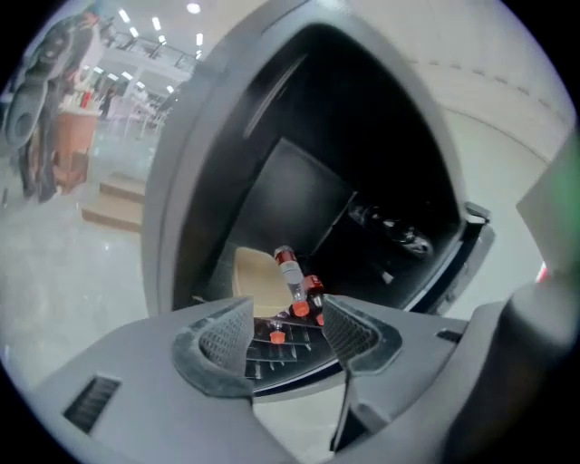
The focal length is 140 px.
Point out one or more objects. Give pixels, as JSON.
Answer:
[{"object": "wire shelf", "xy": [298, 358]}]

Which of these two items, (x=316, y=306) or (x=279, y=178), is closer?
(x=316, y=306)

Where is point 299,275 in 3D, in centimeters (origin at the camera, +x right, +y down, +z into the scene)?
(2.8, 12.3, 35.5)

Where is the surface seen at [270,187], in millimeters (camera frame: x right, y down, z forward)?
(-54, -126, 391)

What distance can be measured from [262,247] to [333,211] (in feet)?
0.879

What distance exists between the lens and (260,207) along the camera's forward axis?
410mm

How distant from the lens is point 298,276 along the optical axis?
1.158 ft

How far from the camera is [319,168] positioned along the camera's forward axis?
386mm

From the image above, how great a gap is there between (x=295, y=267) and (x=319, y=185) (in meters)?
0.256

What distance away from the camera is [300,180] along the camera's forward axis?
0.395 metres

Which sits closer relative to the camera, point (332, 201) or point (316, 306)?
point (316, 306)

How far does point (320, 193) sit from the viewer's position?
417 millimetres

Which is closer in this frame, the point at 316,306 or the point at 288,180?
the point at 316,306

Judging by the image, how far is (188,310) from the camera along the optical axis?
70mm

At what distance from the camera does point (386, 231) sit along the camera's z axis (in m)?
0.243

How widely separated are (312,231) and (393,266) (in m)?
0.276

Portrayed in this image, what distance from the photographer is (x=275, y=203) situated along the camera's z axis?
1.352 feet

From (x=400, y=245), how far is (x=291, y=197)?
12.13 inches
